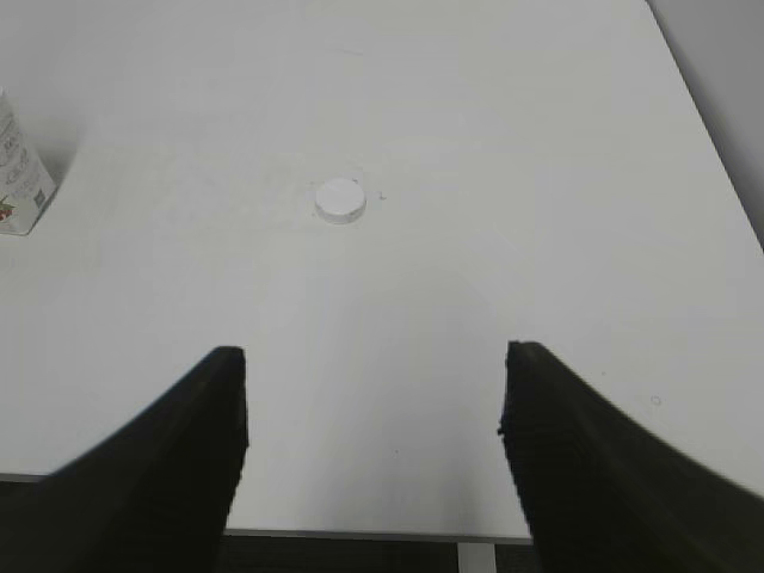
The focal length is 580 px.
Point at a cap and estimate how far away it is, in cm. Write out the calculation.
Location: (342, 198)
Opposite edges: (314, 200), (365, 200)
Apparent size = 365 - 314 = 51 px
Actual size: about 4.0 cm
Distance = focal length * actual size / apparent size = 580 * 4.0 / 51 = 45.5 cm
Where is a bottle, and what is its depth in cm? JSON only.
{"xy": [20, 173], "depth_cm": 40.6}
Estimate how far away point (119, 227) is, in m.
0.439
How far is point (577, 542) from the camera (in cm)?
8.5
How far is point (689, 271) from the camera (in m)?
0.433
